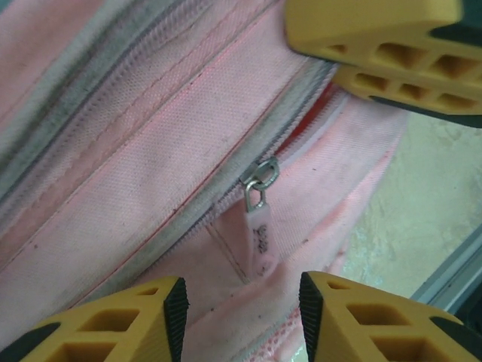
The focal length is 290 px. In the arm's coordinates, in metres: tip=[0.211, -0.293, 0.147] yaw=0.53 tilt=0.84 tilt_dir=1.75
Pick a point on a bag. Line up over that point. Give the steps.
Bag: at (160, 115)
Spot straight below the gripper: (225, 285)
Gap right in the picture ≈ -0.031 m
Gap up in the picture ≈ 0.046 m
Picture right, in the arm's axes = (cos(yaw), sin(yaw)) = (cos(0.53), sin(0.53)) = (0.863, 0.506)
Picture up, in the arm's axes = (-sin(yaw), cos(yaw)) = (-0.506, 0.863)
Move = gap right × picture right + gap up × picture up = -0.031 × (0.863, 0.506) + 0.046 × (-0.506, 0.863) = (-0.050, 0.024) m
Target = tip + move = (0.211, -0.293) + (-0.050, 0.024) = (0.161, -0.269) m
Length of the move = √((-0.050)² + 0.024²) = 0.055 m
Lined up before moving (within 0.02 m)? 0.055 ≥ 0.02, so no
